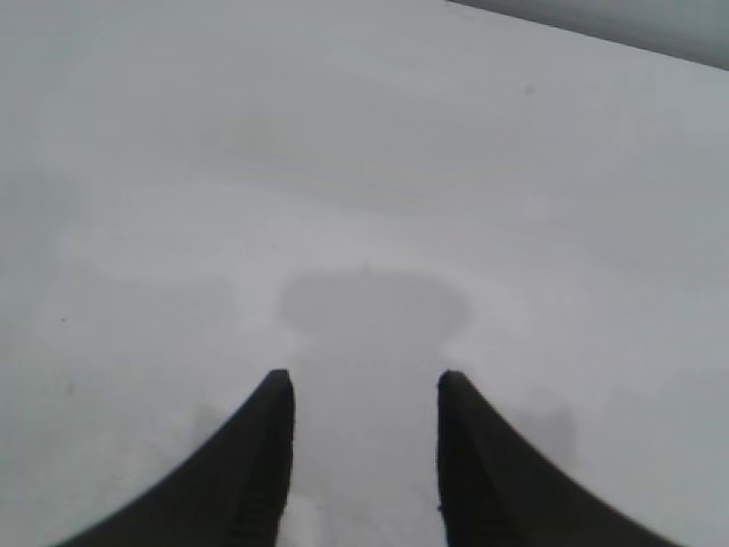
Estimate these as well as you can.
**So which is further, the spot at column 525, row 324 or the spot at column 581, row 59?**
The more distant is the spot at column 581, row 59.

